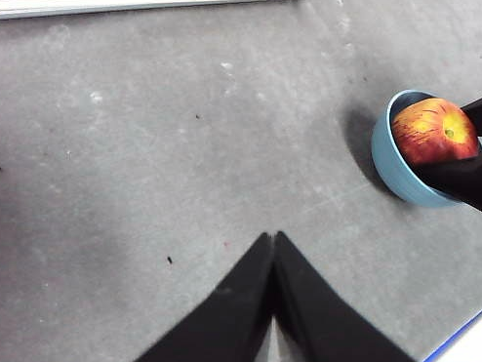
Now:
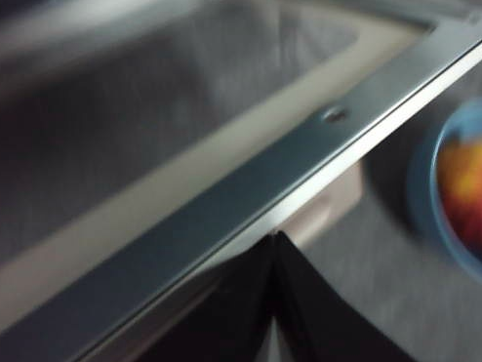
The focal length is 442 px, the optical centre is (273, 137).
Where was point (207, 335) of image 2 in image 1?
on the gripper
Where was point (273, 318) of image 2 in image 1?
on the gripper
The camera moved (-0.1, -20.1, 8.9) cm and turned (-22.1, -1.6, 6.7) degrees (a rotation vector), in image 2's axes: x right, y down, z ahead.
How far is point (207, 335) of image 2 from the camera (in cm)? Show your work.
Match in image 1: it moves with the camera, so can't triangulate
Depth ≈ 7.5 cm
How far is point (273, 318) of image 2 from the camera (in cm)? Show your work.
Match in image 1: it moves with the camera, so can't triangulate
Depth ≈ 11.3 cm
